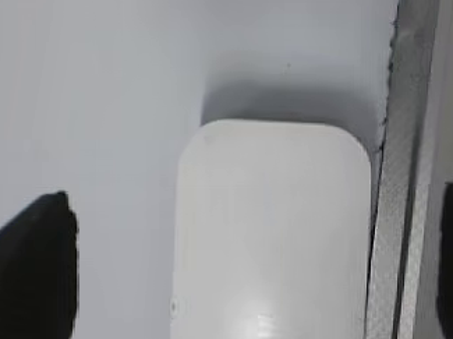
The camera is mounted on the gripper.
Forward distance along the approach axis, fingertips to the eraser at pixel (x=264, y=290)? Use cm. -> 9.4 centimetres
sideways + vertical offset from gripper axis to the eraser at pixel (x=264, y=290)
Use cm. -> right: 0.5 centimetres, down: 9.3 centimetres
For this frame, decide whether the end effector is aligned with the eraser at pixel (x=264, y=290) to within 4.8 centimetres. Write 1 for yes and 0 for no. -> 0
